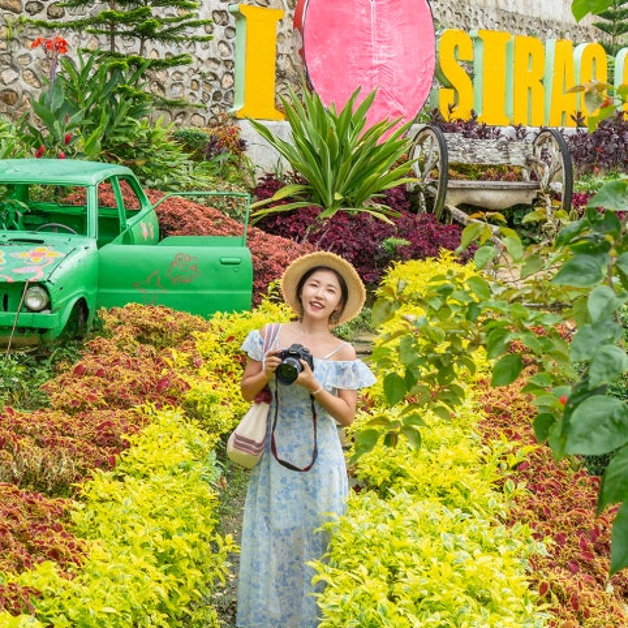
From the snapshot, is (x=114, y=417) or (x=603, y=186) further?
(x=114, y=417)

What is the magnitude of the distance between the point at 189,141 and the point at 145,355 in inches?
230

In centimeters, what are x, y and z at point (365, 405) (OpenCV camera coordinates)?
(28, 49, 652)

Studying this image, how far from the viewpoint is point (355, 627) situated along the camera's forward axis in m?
3.62

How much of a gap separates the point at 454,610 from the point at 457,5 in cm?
1468

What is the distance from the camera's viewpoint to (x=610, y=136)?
16.0 meters

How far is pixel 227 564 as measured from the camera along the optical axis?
521cm

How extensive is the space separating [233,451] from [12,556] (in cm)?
98

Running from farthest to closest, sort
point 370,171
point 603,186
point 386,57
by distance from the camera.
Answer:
point 386,57
point 370,171
point 603,186

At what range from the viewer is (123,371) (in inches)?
233

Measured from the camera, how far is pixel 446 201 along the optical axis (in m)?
12.5

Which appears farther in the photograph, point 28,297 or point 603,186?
point 28,297

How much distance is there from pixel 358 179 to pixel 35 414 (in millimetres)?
6318

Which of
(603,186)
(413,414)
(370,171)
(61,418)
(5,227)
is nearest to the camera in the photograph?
(603,186)

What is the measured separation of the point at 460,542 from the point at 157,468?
1338 millimetres

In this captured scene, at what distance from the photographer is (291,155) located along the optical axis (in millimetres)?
11120

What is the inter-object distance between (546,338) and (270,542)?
6.42ft

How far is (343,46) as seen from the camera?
1274 cm

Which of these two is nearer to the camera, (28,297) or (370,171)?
(28,297)

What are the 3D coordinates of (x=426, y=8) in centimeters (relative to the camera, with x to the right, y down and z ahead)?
(129, -349, 1382)

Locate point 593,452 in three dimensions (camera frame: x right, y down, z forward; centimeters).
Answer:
(43, 21, 189)

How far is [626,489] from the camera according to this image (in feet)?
5.96

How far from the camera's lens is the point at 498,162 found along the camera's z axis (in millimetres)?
13496
